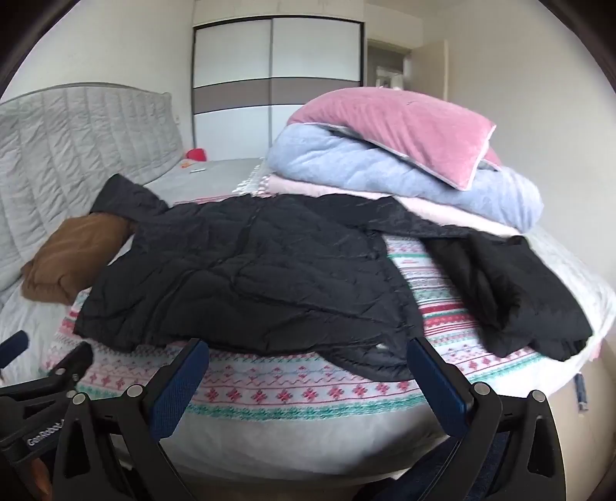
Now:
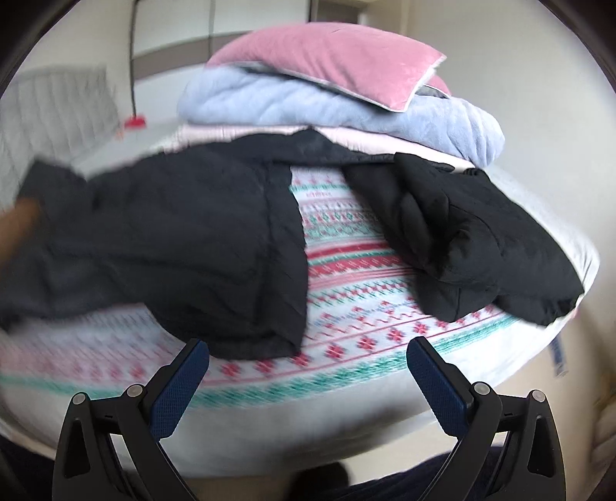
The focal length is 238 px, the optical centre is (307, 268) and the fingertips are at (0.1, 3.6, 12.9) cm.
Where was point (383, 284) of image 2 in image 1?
[463, 333]
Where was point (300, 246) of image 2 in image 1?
[417, 306]
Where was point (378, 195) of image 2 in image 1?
[458, 269]
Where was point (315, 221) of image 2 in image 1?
[413, 285]
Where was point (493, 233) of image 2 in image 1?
[532, 301]
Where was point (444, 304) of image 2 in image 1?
[501, 346]
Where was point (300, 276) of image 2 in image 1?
[423, 326]
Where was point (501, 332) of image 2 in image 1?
[532, 365]
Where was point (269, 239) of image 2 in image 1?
[396, 299]
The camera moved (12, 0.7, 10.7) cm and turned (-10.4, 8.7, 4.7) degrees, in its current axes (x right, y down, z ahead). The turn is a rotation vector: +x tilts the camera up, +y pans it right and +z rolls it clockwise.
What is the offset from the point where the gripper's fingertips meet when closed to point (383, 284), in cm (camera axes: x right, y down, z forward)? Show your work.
Match in image 1: (463, 333)
Lens distortion: too large to triangulate
Depth ≈ 25.0 cm
Right of the camera ≈ 8.3 cm
Down from the camera ≈ 1.8 cm
From the fingertips = (right, down, depth) − fingertips = (8.3, 1.8, 25.0) − (0.1, 3.6, 12.9) = (8.2, -1.8, 12.1) cm
Between the fingers? no
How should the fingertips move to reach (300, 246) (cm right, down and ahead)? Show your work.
Match in image 1: (417, 306)
Lens distortion: too large to triangulate
Depth ≈ 24.0 cm
Right of the camera = (x − centre x) × depth ÷ focal length = (300 − 307) × 24.0 ÷ 238 = -0.7 cm
Down from the camera = (y − centre y) × depth ÷ focal length = (246 − 268) × 24.0 ÷ 238 = -2.2 cm
From the fingertips = (right, down, depth) − fingertips = (-0.7, -2.2, 24.0) − (0.1, 3.6, 12.9) = (-0.8, -5.8, 11.1) cm
Between the fingers? no
